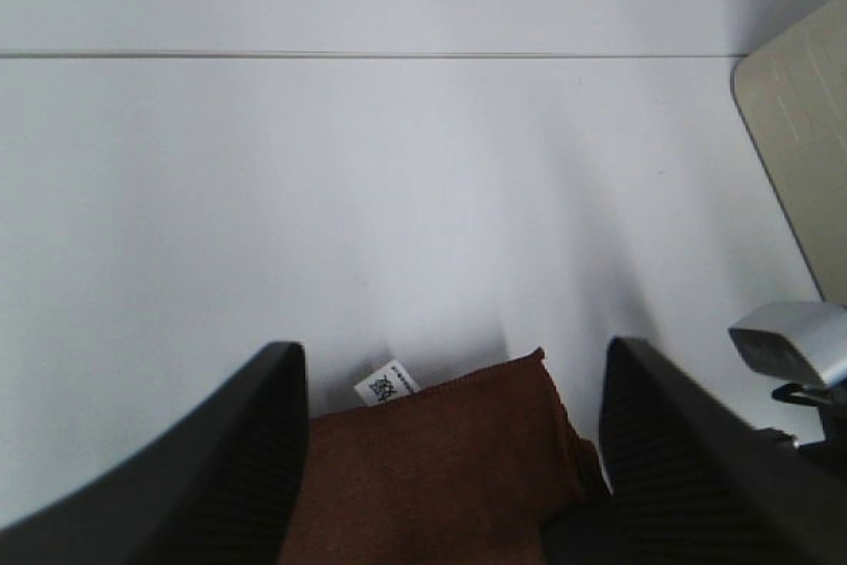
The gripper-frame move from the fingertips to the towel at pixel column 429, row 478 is 8 millimeters to the left, 152 millimeters down and 147 millimeters forward.
